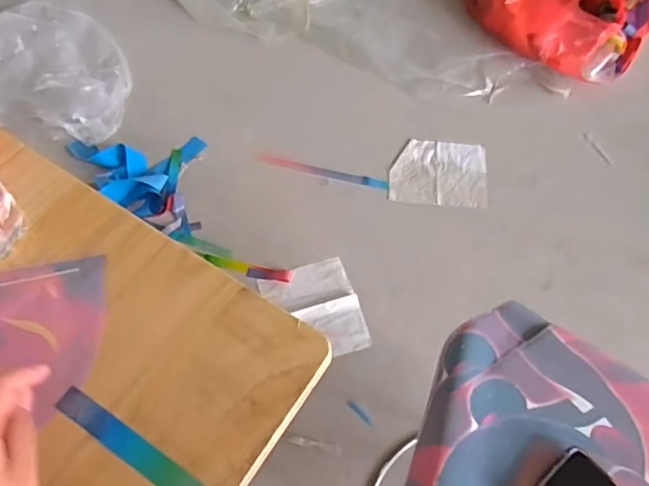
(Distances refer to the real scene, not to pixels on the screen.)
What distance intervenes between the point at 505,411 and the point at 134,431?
12.97 inches

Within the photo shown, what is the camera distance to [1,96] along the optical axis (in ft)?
3.94

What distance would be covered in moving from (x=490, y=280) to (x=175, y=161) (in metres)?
0.64

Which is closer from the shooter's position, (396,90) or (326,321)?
(326,321)

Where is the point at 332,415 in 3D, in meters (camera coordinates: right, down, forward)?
(0.012, 0.276, 0.943)

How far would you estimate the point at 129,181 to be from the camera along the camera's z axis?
1.11 meters

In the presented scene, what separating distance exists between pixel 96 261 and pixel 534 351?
1.380ft

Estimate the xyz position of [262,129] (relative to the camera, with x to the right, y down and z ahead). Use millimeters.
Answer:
(-126, -231, 1175)

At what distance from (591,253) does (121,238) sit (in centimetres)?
87.4

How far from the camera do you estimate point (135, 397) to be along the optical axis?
1.488 feet

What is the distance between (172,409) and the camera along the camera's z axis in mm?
449

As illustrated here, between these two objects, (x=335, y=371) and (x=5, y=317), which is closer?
(x=5, y=317)

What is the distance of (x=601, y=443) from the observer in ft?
1.77

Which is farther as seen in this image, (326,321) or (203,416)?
(326,321)

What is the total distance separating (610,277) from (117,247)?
35.02 inches

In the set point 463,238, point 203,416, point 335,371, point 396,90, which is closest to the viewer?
point 203,416

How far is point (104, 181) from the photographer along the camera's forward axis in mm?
1113

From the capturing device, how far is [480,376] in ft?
1.83

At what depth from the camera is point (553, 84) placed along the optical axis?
4.170 ft

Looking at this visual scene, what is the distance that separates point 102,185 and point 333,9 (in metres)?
0.68

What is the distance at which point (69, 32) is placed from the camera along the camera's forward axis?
1278 millimetres

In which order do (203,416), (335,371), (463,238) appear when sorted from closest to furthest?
(203,416) < (335,371) < (463,238)

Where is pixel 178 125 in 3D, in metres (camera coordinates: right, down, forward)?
(-0.299, -0.242, 1.190)
